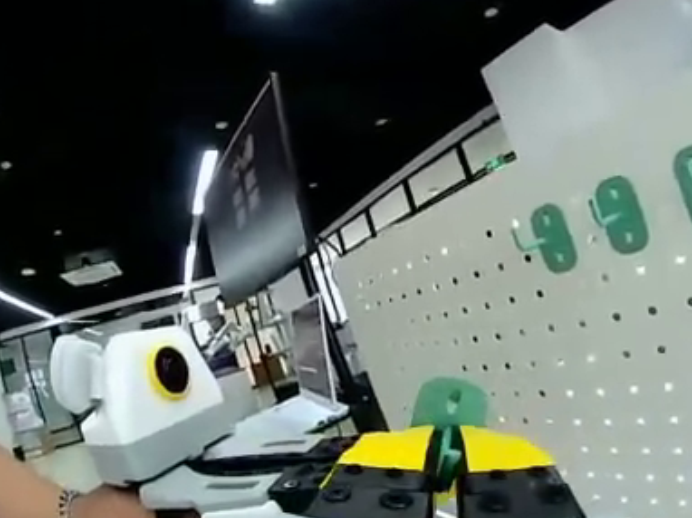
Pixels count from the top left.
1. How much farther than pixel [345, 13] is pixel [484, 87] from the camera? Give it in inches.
37.9 inches.
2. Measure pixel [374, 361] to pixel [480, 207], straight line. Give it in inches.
The distance is about 10.4 inches.
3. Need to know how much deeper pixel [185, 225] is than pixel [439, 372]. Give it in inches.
It's 162.6 inches farther away.
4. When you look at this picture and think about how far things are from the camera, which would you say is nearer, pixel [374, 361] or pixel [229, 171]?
Should be pixel [374, 361].
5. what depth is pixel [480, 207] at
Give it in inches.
10.4 inches, roughly.
